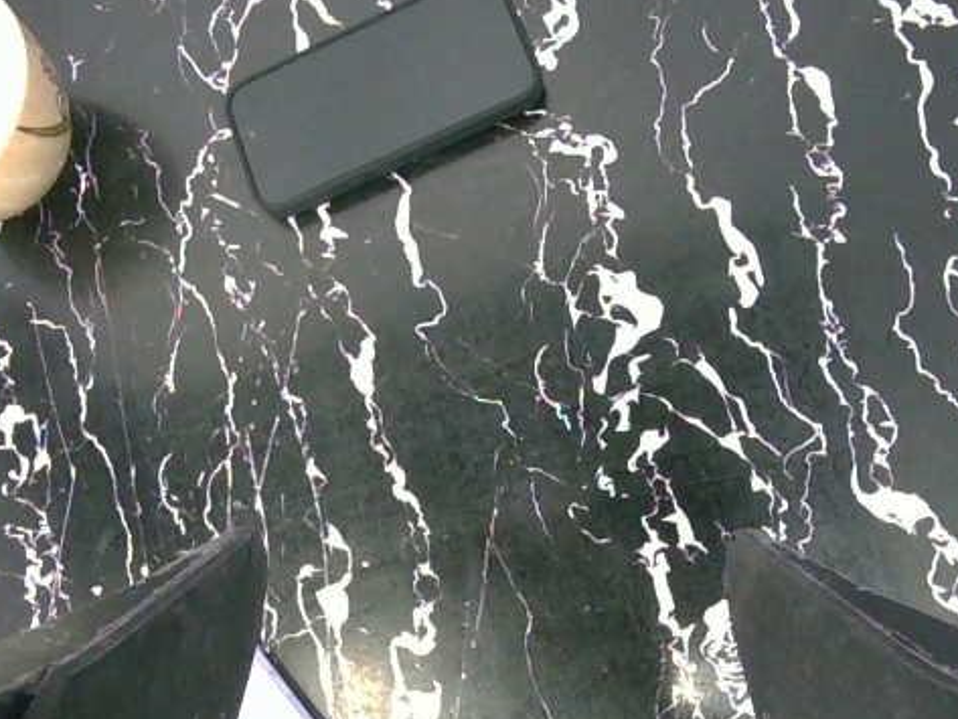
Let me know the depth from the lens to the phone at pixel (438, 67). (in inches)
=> Roughly 14.8 in.
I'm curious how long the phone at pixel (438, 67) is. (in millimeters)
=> Roughly 150 mm.
